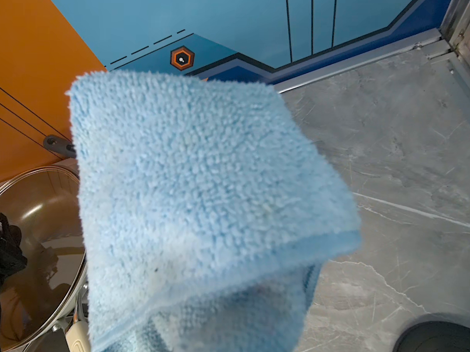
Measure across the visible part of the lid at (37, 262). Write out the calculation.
Real size ≈ 30.1 cm
Endpoints: (31, 170), (43, 332)
Apparent size = √((43 - 31)² + (332 - 170)²) = 162 px
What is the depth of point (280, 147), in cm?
6.6
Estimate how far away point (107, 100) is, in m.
0.08
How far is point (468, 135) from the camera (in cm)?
36.2
